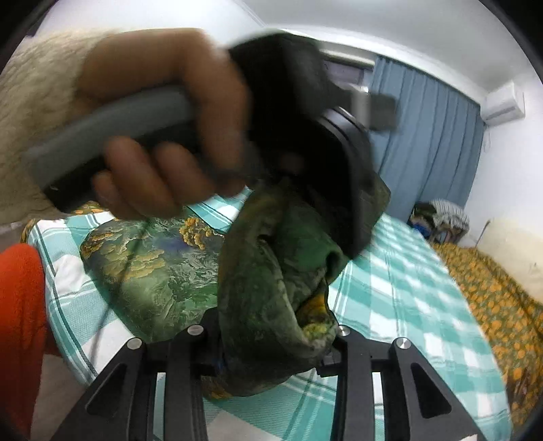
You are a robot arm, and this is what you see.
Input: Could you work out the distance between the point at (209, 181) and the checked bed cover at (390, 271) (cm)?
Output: 71.9
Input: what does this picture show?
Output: a hand-held black gripper over a bed, with some patterned fabric bunched up between its fingers.
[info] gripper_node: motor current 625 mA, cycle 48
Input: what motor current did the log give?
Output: 625 mA
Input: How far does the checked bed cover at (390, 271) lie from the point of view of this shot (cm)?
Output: 63.0
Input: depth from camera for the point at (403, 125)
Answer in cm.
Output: 180.5
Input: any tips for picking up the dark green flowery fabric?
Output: pinch a thick fold of it and lift slowly so it doesn't slip or drag.
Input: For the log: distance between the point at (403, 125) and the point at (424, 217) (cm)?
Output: 110.5
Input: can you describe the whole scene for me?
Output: it's a bright bedroom with pale walls, blue-grey curtains and an air conditioner up on the wall. a bed with a green and white checked sheet fills the middle, with dark green flowery cloth on it and orange-brown floral fabric at the side. a blurry hand holding a black device takes up much of the foreground.
